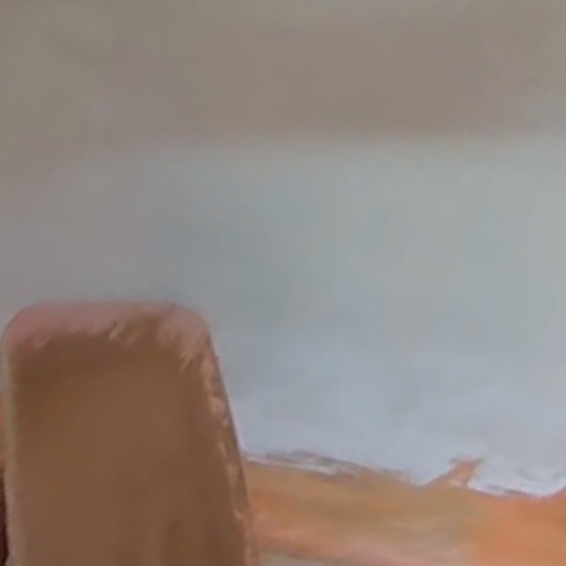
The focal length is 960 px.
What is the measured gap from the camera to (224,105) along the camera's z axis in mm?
621

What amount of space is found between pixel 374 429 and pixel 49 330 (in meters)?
0.708

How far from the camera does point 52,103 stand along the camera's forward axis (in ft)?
2.137

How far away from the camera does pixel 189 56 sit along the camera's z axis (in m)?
0.580

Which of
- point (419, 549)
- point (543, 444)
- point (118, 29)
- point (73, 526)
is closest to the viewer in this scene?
point (73, 526)

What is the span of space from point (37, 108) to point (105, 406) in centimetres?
24.1

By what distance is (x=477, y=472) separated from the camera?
1.197 m

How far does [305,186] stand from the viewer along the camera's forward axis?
2.353 ft

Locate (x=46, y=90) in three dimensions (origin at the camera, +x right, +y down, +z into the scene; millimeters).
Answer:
(-159, -129, 642)

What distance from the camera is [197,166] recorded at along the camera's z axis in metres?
0.708

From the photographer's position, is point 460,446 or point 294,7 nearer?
point 294,7

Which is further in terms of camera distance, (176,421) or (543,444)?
(543,444)

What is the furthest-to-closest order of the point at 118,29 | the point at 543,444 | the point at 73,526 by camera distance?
1. the point at 543,444
2. the point at 118,29
3. the point at 73,526

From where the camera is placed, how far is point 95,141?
68.1 centimetres

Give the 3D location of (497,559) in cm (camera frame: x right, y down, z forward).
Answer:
(37.7, 48.5, 170.4)

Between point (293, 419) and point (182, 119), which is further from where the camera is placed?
point (293, 419)

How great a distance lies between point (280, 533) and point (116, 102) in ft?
3.861

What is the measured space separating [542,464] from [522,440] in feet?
0.220

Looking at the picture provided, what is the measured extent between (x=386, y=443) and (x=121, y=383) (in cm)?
69.8

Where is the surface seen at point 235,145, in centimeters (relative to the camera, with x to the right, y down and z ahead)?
(-3.3, -9.4, 65.9)

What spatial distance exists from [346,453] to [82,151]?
640 millimetres

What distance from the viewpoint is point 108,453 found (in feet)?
1.738

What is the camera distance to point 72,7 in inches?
22.43
